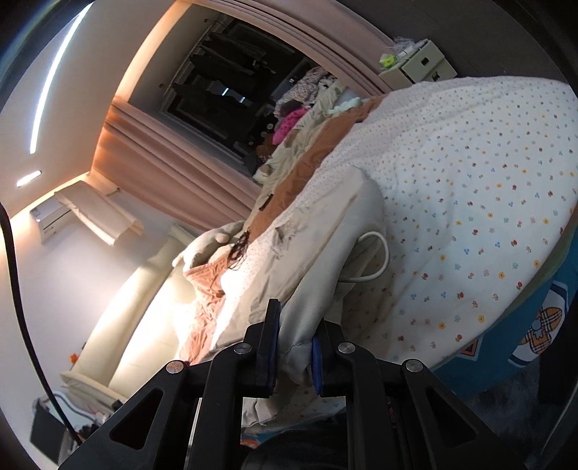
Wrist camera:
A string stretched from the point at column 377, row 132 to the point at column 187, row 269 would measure 132.7 cm.
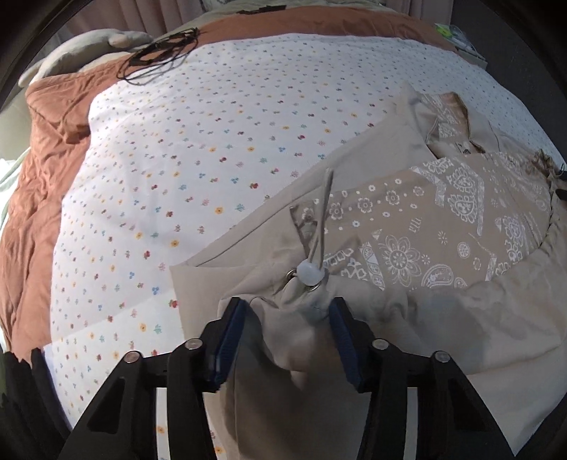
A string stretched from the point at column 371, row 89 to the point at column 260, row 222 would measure 25.5 cm.
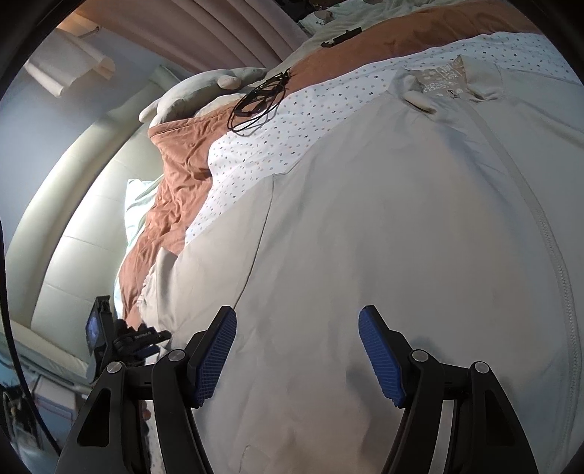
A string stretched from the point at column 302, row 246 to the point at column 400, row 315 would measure 13.2 cm.
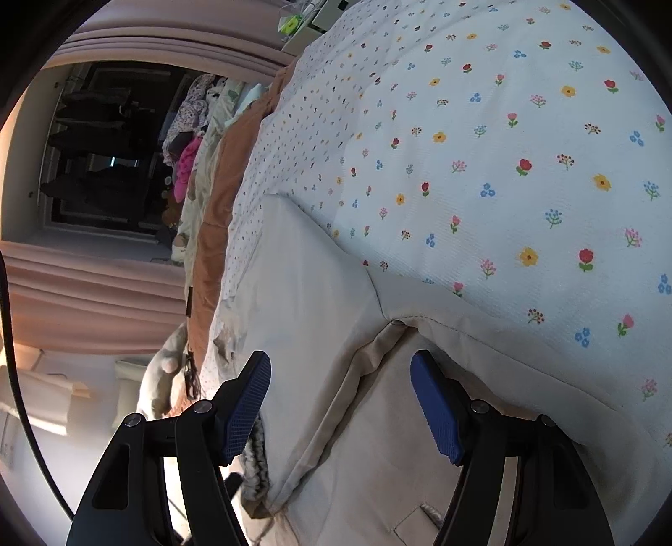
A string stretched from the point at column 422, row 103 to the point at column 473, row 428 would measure 16.6 cm.
